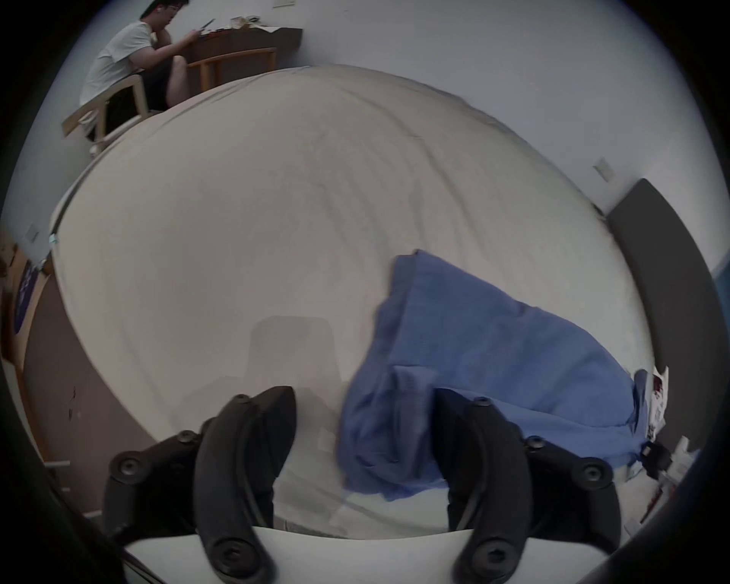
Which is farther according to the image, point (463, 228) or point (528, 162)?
point (528, 162)

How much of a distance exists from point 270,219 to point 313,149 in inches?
4.59

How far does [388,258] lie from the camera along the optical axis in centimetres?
15.7

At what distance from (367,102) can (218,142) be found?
0.33 meters

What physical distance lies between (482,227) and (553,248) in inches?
6.53

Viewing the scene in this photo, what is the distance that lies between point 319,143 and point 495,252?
9.12 inches

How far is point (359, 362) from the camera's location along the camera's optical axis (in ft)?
0.41

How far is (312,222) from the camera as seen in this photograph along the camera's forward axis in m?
0.16

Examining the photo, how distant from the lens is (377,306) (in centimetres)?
14.1

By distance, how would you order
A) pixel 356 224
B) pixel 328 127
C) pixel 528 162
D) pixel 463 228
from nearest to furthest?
1. pixel 356 224
2. pixel 463 228
3. pixel 328 127
4. pixel 528 162

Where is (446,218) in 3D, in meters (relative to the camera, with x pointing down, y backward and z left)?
(-0.073, -0.194, -0.079)

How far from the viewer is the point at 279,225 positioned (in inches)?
6.05

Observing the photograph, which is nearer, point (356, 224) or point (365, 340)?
point (365, 340)

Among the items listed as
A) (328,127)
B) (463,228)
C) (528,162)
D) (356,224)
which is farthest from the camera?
(528,162)

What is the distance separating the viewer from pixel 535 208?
0.29m

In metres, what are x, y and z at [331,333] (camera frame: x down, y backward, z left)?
(0.025, -0.130, 0.021)

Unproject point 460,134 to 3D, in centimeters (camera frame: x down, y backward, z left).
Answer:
(-36.4, -37.7, -21.7)

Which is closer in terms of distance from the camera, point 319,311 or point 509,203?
point 319,311

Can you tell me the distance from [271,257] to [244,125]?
255mm

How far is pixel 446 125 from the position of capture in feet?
1.27

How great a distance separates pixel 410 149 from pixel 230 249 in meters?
0.26

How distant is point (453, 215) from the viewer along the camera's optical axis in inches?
7.82

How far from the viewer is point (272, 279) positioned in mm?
135
